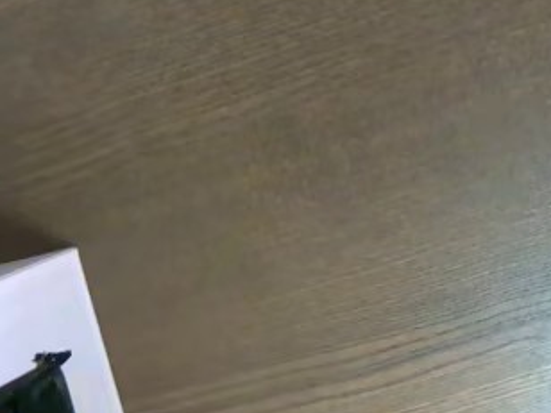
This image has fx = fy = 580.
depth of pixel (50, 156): 34.8 cm.
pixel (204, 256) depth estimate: 34.1 cm.
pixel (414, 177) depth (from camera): 31.6 cm.
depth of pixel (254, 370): 34.6 cm.
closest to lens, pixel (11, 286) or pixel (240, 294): Pixel (11, 286).
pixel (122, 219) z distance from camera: 34.7 cm.
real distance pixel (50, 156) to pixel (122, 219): 5.4 cm.
